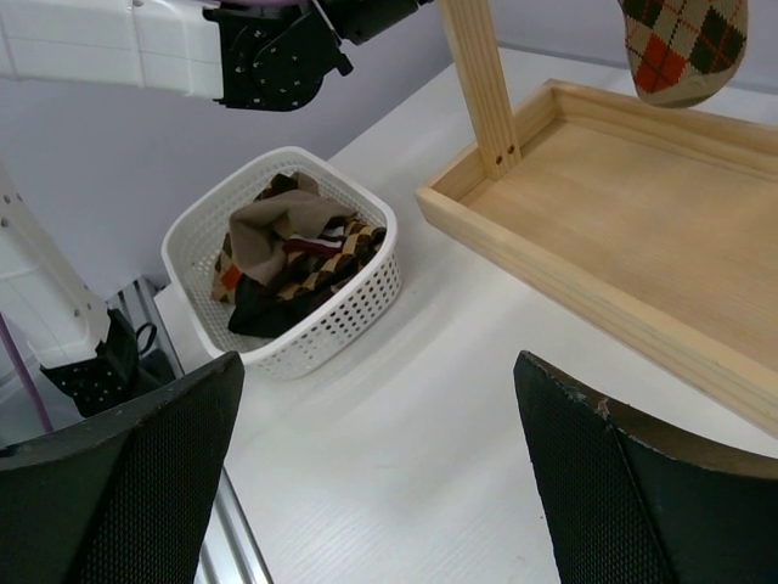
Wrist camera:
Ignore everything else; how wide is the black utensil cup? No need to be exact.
No black utensil cup in view.

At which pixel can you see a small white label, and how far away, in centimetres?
No small white label in view.

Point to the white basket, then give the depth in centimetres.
x=331, y=331, 48 centimetres

